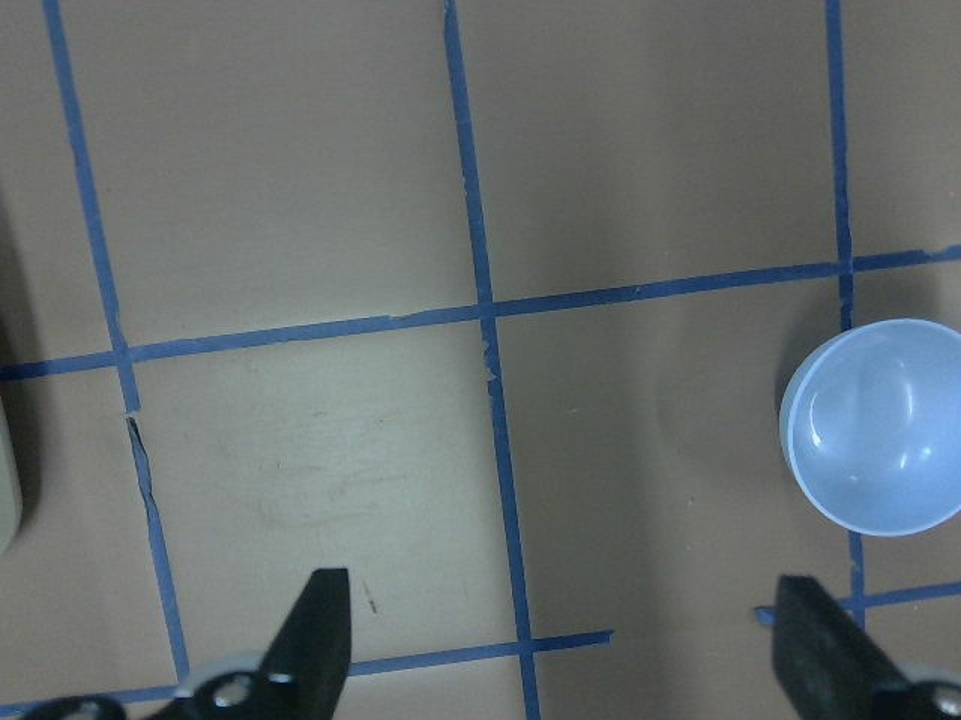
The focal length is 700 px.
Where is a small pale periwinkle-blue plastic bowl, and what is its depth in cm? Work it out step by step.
Location: (873, 401)
Endpoints: (870, 324), (870, 534)
Span in the image = 534 - 324 = 210 px
Real span: about 13.1 cm
Depth = focal length * real span / span in the image = 700 * 13.1 / 210 = 43.7 cm
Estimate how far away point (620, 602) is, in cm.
49.1
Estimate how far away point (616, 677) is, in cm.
49.9
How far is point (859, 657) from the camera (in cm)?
11.3
